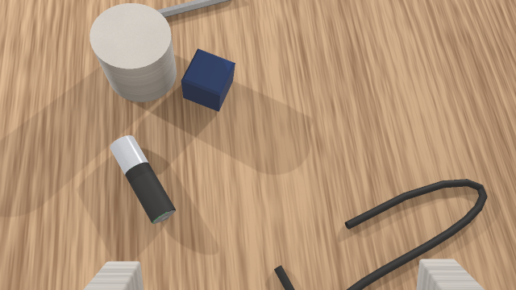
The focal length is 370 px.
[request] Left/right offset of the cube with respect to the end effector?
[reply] left by 3.7 cm
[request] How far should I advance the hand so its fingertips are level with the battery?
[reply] about 10.1 cm
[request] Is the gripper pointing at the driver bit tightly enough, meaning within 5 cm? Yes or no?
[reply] no
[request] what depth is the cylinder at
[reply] about 19.7 cm
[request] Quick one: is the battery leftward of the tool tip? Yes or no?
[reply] yes
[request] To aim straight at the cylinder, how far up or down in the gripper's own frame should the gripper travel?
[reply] up by 5.6 cm
